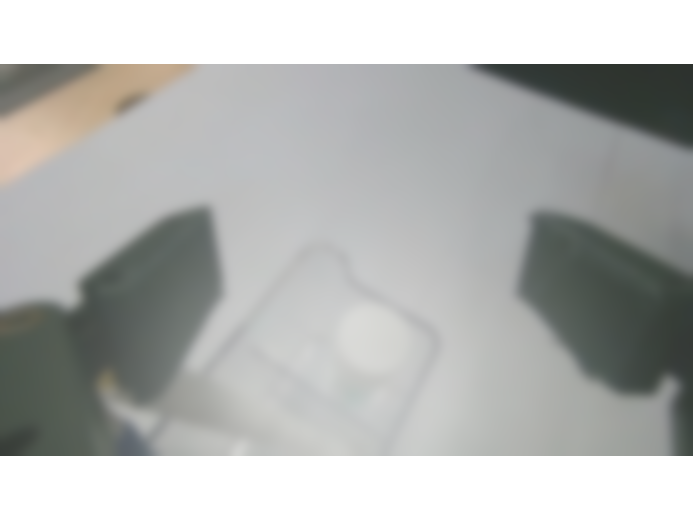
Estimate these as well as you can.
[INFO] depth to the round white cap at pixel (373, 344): 0.121m
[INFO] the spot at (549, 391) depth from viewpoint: 0.216m
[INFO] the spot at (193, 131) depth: 0.305m
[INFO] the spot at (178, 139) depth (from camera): 0.298m
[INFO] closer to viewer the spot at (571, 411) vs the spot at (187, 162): the spot at (571, 411)
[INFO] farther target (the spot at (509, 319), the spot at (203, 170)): the spot at (203, 170)
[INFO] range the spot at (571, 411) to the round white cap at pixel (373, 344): 0.167m
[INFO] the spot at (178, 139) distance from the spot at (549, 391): 0.333m
